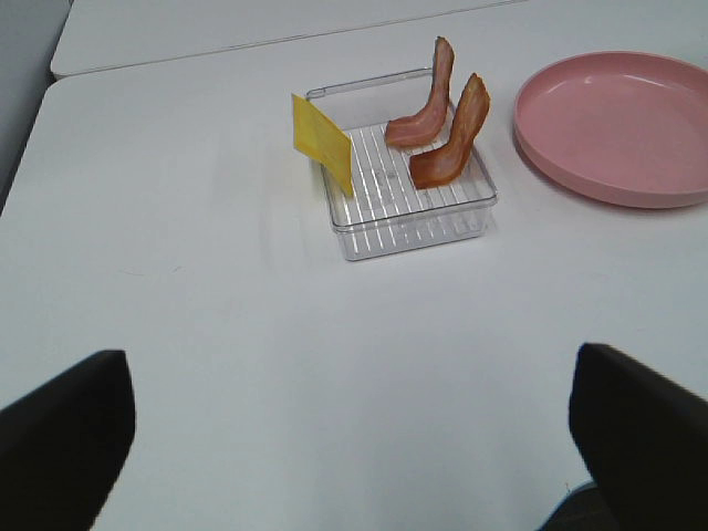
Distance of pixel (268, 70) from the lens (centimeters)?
Approx. 65.6cm
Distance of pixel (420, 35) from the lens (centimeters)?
Approx. 67.7cm
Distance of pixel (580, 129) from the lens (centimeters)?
Approx. 53.2cm
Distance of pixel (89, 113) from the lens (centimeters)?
Approx. 62.9cm
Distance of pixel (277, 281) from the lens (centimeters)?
Approx. 45.1cm
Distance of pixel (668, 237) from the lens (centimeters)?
Approx. 44.4cm
